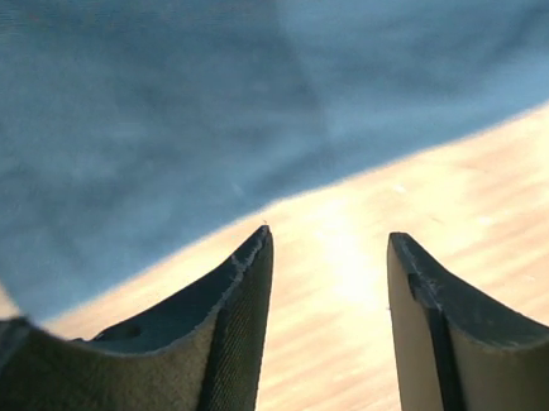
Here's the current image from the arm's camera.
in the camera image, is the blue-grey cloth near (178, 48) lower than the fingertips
No
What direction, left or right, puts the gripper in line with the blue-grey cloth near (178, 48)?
Left
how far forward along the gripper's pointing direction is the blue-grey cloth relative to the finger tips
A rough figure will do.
About 4 cm
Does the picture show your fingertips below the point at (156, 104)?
Yes
